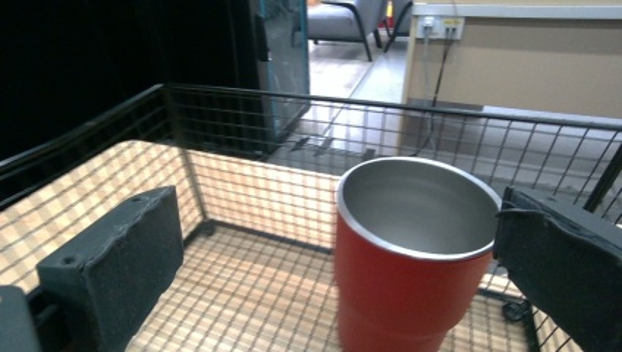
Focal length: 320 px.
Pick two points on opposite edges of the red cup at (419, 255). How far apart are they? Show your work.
Real size: about 7.3 cm
Edge pixels: (335, 252), (488, 259)
Size in pixels = sqrt((488 - 335)^2 + (259 - 252)^2) = 153 px
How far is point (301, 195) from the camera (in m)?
0.399
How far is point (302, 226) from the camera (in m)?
0.351
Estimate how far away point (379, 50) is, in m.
3.282
